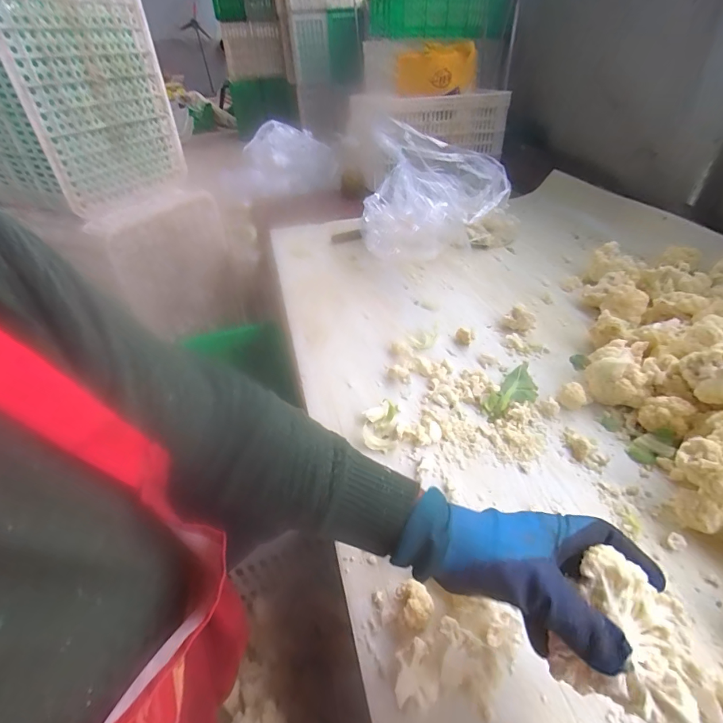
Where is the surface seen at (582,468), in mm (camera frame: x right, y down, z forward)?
(303, 147, 559)

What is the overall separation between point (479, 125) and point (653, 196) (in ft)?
1.99

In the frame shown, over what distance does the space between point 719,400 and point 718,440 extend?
0.298 ft

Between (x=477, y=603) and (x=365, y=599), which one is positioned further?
(x=365, y=599)

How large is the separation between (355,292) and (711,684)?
884 millimetres

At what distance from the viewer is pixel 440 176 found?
1.07 meters

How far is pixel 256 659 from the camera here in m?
0.59

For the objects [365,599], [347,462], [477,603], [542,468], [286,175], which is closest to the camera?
[347,462]

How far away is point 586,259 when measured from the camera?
96.9 centimetres

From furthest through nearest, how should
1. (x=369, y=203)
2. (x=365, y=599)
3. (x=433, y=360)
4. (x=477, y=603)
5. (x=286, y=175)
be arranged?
(x=286, y=175), (x=369, y=203), (x=433, y=360), (x=365, y=599), (x=477, y=603)

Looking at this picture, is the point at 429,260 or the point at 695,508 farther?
the point at 429,260

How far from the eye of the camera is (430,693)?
35.7cm

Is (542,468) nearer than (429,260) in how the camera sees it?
Yes

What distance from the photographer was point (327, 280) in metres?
1.14

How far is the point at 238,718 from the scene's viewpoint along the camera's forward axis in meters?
0.52

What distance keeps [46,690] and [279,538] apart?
44.4cm

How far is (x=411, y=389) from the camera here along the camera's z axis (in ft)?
2.35

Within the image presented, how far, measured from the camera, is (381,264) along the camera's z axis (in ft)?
3.63

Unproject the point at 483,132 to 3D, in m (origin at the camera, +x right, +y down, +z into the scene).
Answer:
(0.425, -0.800, 1.426)

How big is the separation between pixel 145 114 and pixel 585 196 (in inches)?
48.45

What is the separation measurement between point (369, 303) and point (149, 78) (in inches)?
30.94

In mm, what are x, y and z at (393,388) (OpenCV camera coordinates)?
(57, 48, 720)

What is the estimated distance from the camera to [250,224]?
1520 millimetres
